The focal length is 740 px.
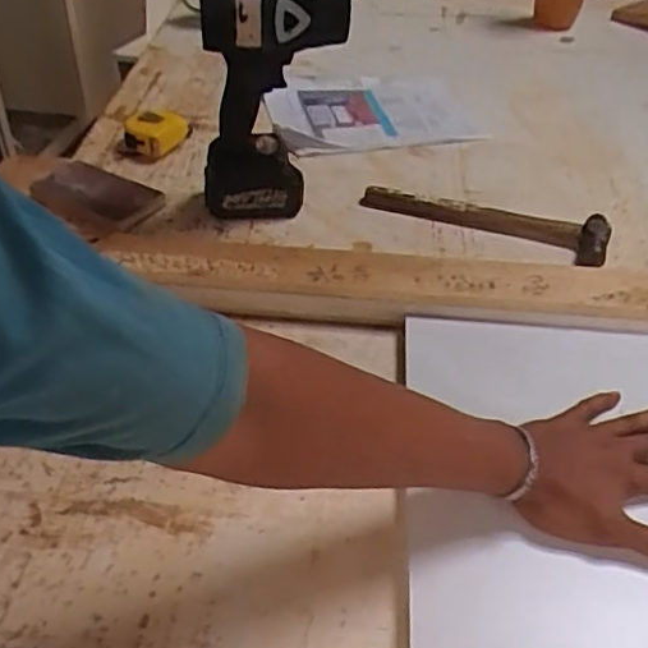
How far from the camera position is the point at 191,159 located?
98.3cm

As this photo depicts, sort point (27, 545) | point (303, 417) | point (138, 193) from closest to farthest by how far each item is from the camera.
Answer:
1. point (303, 417)
2. point (27, 545)
3. point (138, 193)

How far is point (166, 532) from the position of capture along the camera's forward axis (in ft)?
1.80

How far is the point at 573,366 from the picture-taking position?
0.70 metres

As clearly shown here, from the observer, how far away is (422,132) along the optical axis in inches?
43.20

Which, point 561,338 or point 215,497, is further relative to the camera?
point 561,338

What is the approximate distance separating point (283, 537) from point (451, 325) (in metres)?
0.28

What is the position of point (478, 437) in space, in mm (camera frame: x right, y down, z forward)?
(102, 75, 495)

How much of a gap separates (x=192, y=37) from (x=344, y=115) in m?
0.37

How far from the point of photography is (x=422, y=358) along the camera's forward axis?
0.73 metres

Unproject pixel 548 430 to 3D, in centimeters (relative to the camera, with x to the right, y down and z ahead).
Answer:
(17.7, 8.3, 59.1)

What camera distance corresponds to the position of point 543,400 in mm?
708

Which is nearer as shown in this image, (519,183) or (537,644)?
(537,644)

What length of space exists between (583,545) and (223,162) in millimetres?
568

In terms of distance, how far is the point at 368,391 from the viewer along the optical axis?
446mm

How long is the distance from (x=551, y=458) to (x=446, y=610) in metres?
0.14

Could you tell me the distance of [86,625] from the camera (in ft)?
1.61

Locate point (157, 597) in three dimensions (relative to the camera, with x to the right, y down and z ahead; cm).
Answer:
(-11.5, 18.9, 51.0)

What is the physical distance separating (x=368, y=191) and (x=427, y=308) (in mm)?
228

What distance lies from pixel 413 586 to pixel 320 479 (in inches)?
4.87

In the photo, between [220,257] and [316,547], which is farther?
[220,257]

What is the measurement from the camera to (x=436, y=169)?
968 millimetres

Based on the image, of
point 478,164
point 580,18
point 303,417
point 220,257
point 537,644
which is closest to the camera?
point 303,417
